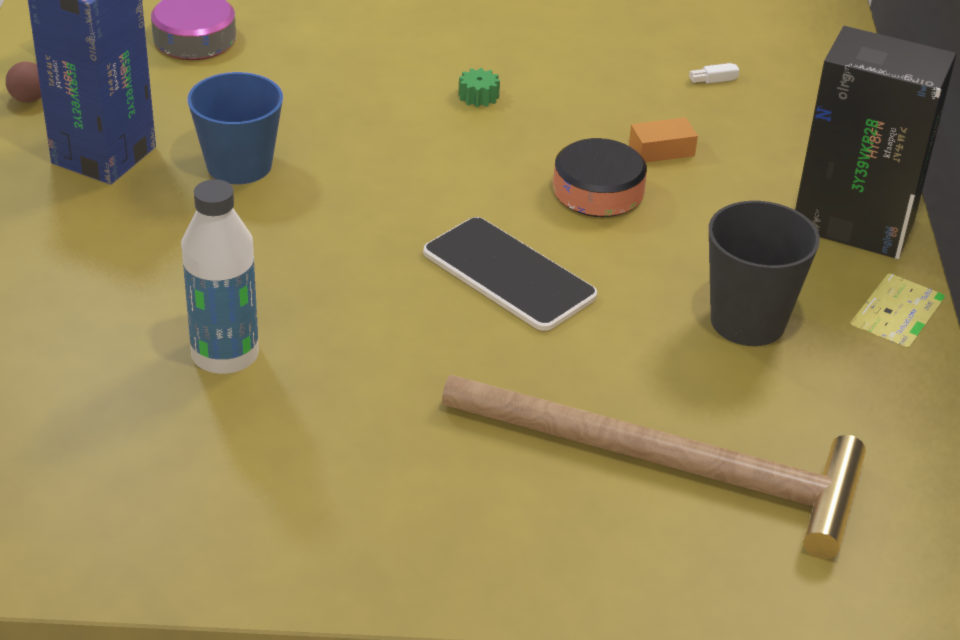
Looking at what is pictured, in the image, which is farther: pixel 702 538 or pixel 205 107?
pixel 205 107

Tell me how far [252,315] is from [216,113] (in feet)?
1.006

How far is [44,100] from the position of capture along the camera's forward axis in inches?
62.06

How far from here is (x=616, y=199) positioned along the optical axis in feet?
5.179

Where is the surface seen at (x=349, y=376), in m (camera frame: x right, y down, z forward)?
(-0.106, 0.046, 1.414)

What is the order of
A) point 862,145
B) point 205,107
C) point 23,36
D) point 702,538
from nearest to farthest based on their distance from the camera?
point 702,538
point 862,145
point 205,107
point 23,36

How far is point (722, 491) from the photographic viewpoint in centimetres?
133.1

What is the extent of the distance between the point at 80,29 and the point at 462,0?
0.511 meters

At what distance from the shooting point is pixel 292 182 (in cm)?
161.6

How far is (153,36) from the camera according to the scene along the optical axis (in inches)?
70.03

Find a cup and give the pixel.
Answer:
(752, 288)

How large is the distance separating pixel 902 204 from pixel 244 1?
74.7 cm

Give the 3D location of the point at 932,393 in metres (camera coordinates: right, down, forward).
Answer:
(0.371, 0.060, 1.427)

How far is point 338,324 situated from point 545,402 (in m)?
0.207

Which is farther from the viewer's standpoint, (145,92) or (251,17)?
(251,17)

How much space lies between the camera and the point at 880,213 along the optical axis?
1.542 m

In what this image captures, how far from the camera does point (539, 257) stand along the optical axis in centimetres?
153.1

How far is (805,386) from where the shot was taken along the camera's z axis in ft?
4.683
